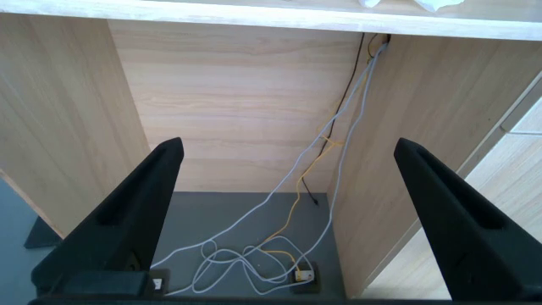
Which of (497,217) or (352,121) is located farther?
(352,121)

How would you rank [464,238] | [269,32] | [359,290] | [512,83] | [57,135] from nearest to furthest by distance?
[464,238], [512,83], [57,135], [269,32], [359,290]

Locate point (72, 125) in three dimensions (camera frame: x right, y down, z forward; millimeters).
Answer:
(-424, -85, 603)

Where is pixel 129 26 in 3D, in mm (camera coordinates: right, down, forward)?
(-374, -363, 738)

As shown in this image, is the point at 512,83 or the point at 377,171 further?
the point at 377,171

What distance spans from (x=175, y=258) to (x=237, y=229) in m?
0.247

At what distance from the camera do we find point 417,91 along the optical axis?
0.608 metres

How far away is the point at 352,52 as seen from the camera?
80.0 centimetres

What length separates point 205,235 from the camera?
1104 millimetres

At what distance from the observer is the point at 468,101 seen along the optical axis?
18.67 inches

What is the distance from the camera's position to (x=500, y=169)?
465mm

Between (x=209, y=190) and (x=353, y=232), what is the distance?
2.001ft

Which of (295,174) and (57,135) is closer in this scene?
(57,135)

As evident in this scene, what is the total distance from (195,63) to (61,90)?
1.133 ft

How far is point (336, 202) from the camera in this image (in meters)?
1.125

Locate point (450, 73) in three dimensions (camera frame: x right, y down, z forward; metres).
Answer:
(0.322, -0.167, 0.512)

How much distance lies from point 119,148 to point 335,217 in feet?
2.624

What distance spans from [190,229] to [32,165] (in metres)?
0.663

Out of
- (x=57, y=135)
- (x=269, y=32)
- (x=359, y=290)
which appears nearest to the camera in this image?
(x=57, y=135)

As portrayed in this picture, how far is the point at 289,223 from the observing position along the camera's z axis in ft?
3.807

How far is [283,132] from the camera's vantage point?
3.307 feet

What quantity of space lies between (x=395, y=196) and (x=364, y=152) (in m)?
0.211

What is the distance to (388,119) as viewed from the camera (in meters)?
0.727
